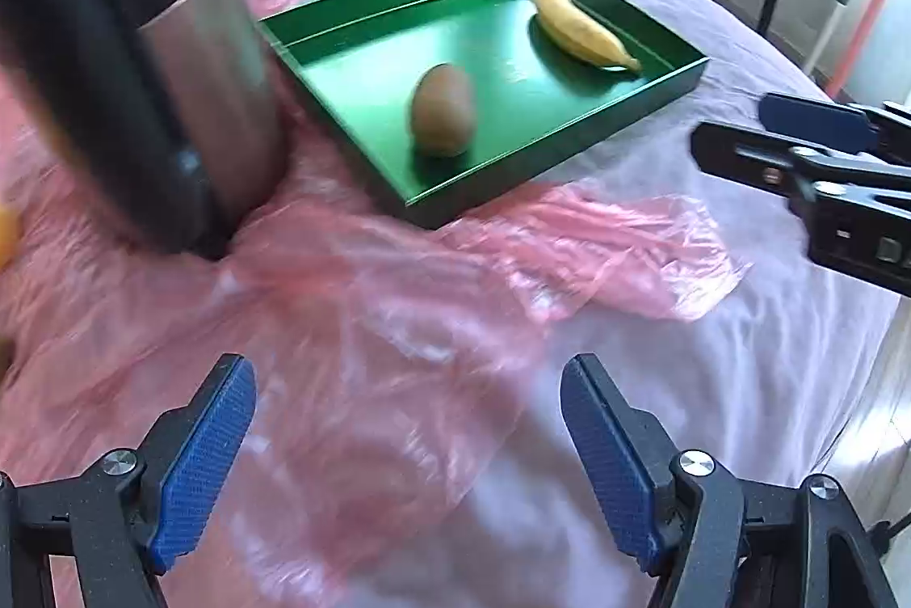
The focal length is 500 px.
Any idea how far the green tray at column 522, row 88 is from the pink plastic sheet at column 361, row 316? (in cm) Roughly is fine. Just the number.
22
Which is the closer of the two, the pink plastic sheet at column 361, row 316 or the yellow banana at column 583, row 35?
pink plastic sheet
Is the brown kiwi at column 443, row 110 more than 2.4cm in width?
yes
please estimate depth for the brown kiwi at column 443, row 110
(in cm) Roughly is fine. Just the number.
29
Tell me the distance from the viewpoint to the green tray at column 522, row 88. (in cm) Roughly is fine. Just the number.
35
